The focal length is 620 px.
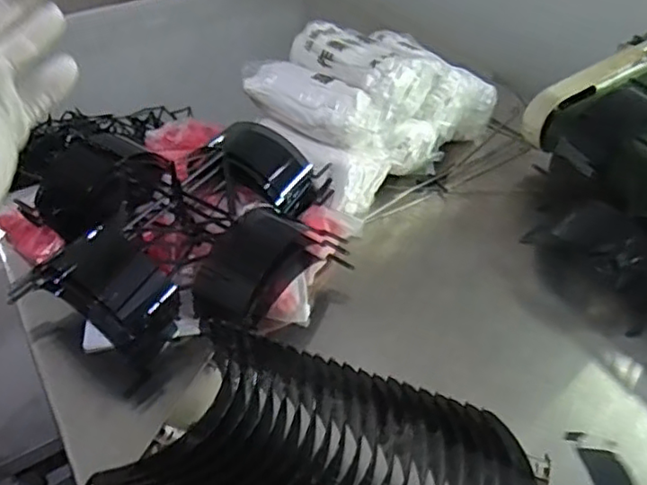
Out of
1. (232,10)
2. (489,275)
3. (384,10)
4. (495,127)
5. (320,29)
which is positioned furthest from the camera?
(384,10)

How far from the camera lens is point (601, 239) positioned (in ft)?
2.469

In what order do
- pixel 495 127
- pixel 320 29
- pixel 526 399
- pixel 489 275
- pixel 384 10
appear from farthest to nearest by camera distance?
pixel 384 10 → pixel 495 127 → pixel 320 29 → pixel 489 275 → pixel 526 399

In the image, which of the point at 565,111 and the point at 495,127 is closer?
the point at 565,111

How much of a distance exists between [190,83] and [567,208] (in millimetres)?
1215

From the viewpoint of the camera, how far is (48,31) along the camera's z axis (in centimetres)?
37.0

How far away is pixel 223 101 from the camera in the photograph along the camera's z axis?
179.0 cm

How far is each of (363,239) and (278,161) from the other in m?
0.148

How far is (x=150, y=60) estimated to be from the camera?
1.646 m

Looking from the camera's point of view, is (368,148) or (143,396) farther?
(368,148)

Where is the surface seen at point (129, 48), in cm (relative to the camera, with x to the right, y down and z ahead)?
(-49.6, -49.8, 159.9)

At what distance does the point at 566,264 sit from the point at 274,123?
1.399 ft

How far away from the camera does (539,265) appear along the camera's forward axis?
0.801 m

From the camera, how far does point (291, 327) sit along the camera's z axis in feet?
2.282

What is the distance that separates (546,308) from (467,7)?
1.289 meters

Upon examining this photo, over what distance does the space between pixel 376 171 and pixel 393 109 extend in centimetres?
8.2

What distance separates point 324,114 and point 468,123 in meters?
0.277

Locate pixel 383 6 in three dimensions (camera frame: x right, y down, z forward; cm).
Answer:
(17.8, -70.2, 186.0)

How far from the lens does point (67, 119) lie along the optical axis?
1.559 m

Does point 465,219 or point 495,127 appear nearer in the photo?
point 465,219

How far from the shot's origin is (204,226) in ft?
2.194

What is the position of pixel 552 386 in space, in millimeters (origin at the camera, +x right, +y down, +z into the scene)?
(225, 142, 615)

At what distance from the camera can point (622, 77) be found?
0.840 meters
